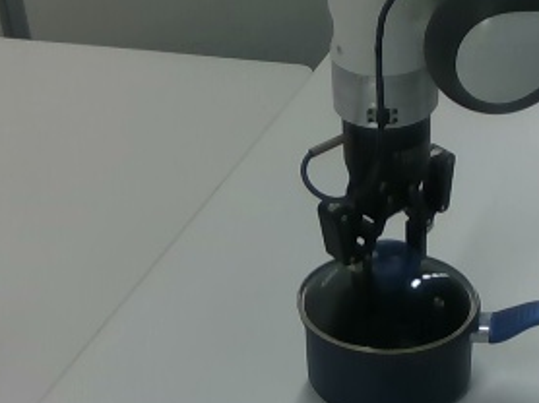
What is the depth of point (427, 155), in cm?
99.2
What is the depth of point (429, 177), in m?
1.069
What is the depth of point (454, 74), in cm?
81.8
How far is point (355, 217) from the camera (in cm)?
104.1
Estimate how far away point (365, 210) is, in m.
1.015
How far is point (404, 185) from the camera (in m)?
1.024
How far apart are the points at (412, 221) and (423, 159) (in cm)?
10.7
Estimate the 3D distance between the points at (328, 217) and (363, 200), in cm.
3.3
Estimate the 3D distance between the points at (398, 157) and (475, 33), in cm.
18.9
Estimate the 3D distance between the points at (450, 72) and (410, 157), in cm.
16.0
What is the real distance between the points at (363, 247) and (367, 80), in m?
0.167
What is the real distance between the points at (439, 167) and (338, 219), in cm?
11.9
